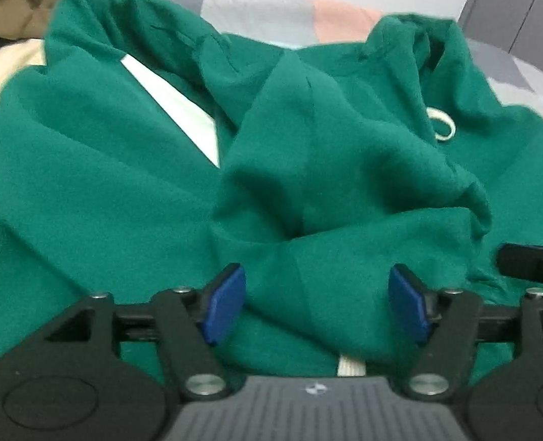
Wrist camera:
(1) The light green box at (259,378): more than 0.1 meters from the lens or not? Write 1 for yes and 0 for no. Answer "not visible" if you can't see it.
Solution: not visible
